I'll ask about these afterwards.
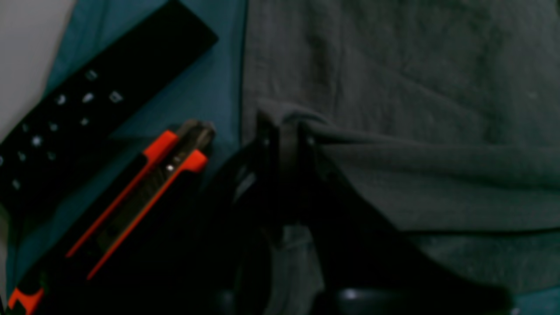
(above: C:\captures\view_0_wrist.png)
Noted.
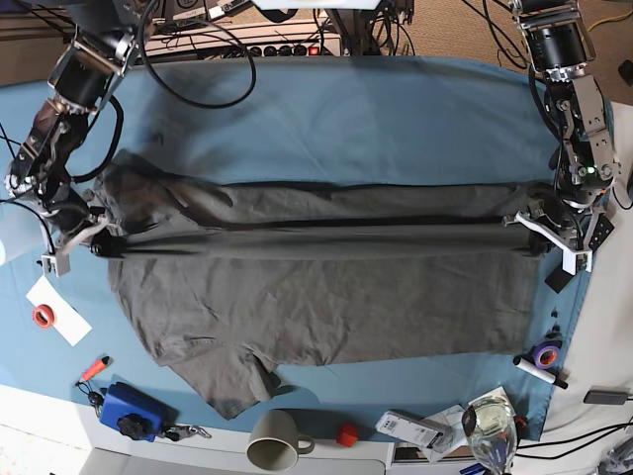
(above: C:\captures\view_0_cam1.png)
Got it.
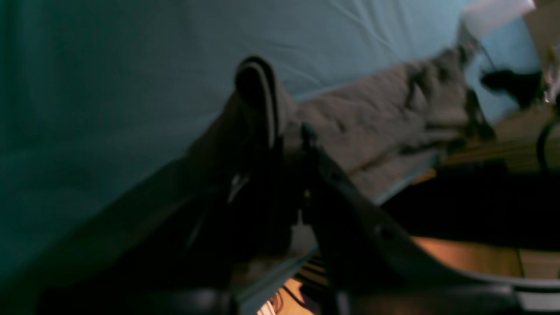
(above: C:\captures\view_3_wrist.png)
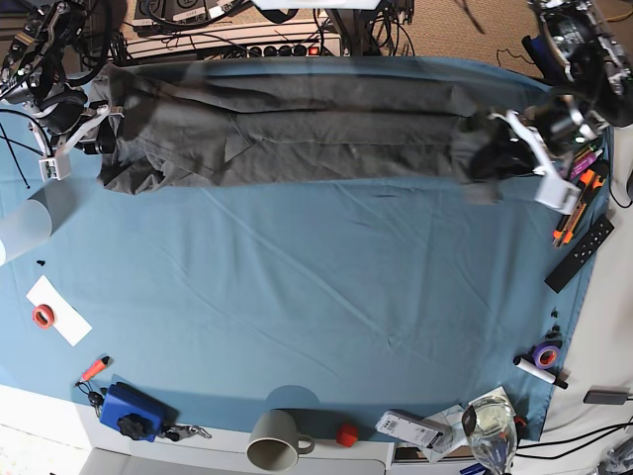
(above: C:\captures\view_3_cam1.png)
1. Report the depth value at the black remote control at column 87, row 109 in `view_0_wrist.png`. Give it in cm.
The black remote control at column 87, row 109 in `view_0_wrist.png` sits about 13.3 centimetres away.
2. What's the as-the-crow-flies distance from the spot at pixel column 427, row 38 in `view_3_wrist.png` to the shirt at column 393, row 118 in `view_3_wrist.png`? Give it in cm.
approx 21.2 centimetres
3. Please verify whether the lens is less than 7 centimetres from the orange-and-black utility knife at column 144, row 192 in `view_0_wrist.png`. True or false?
False.
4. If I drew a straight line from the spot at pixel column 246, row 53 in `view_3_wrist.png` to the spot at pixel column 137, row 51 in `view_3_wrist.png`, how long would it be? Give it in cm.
The distance is about 10.1 centimetres.
